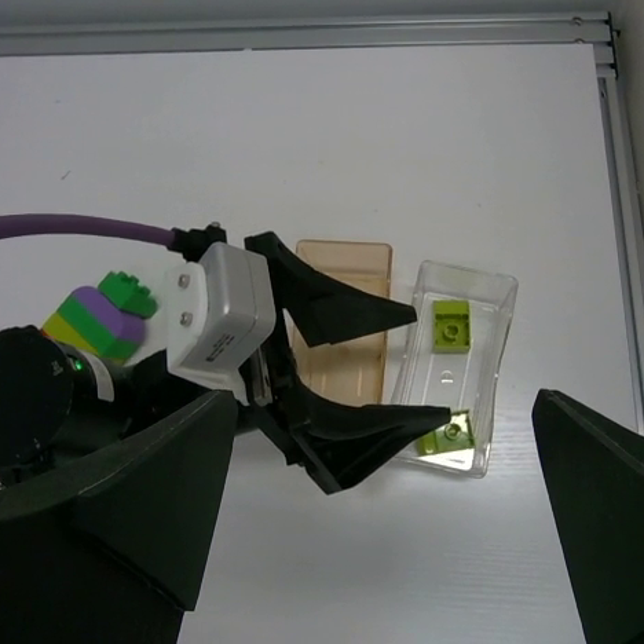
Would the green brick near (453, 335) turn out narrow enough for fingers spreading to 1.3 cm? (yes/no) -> no
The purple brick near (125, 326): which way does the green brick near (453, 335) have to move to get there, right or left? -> left
